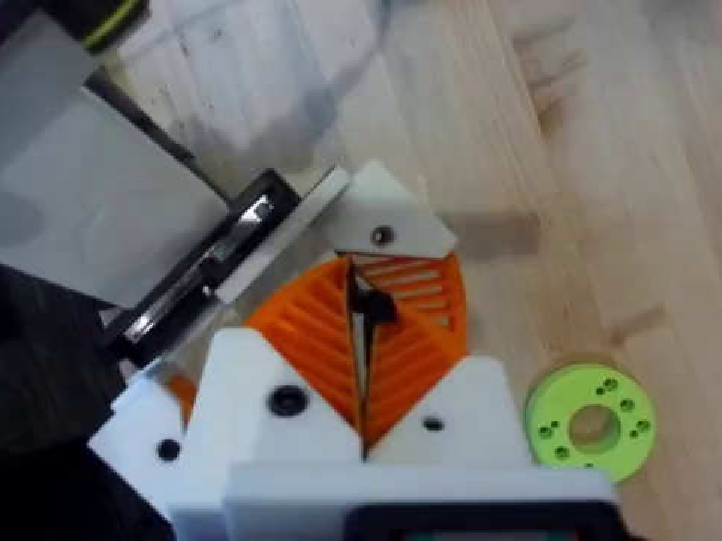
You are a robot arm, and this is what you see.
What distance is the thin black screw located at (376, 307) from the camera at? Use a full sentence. Seen from the camera, the thin black screw located at (376, 307) lies at a depth of 179 mm.
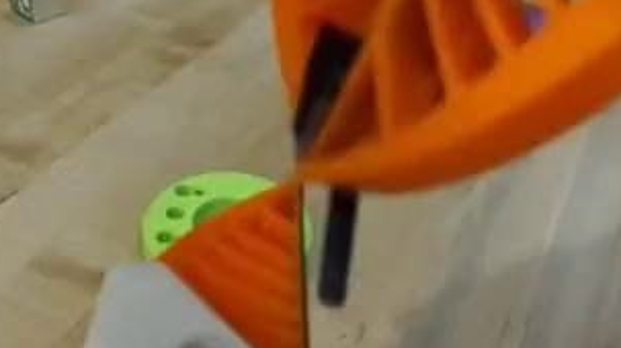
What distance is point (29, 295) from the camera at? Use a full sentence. Seen from the camera, point (29, 295) lies at a depth of 362 mm.
